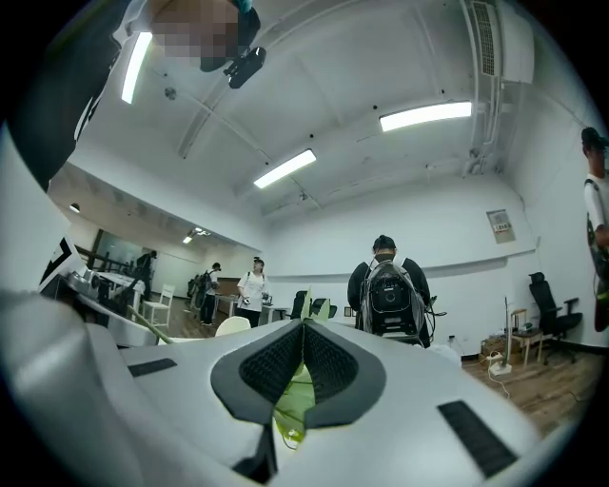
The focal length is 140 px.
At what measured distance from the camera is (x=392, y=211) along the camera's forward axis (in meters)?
2.318

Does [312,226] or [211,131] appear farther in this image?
[312,226]

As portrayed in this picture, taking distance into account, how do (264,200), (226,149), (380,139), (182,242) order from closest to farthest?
(380,139), (226,149), (264,200), (182,242)

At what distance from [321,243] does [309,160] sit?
167.4cm

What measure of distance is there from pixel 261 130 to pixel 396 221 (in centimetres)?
276.8

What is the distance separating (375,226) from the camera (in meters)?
2.445

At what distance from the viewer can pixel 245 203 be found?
3448mm

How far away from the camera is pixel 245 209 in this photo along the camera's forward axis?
3418mm

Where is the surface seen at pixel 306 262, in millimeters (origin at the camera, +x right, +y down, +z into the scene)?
(50, 316, 3110)

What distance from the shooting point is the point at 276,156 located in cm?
241.4

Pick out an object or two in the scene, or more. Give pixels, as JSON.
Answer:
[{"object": "green leaf", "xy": [292, 404]}]

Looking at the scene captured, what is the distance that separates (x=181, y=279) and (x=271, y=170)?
233.54 inches

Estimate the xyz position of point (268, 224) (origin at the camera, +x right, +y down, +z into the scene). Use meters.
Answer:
(-1.016, -0.671, 3.994)

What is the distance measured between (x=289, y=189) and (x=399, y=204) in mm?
2277

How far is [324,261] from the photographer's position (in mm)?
2871

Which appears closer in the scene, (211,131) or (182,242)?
(211,131)

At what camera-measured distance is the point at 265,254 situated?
394.4 cm

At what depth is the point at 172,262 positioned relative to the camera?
182.28 inches
